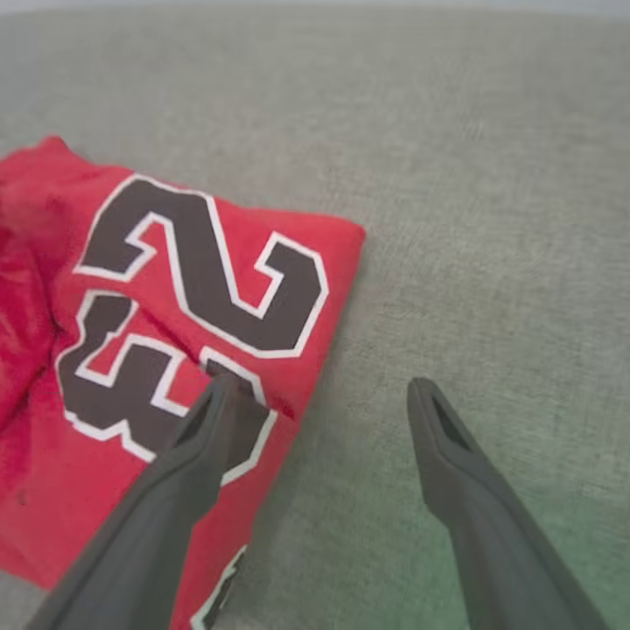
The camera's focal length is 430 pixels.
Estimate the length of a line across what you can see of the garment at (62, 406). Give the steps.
True span ≈ 14.2 cm
Endpoints: (12, 572), (134, 172)
Apparent span = √((134 − 12)² + (572 − 172)²) = 418 px
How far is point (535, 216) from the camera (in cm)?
16.1
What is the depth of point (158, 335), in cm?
11.7
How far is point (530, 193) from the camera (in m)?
0.166
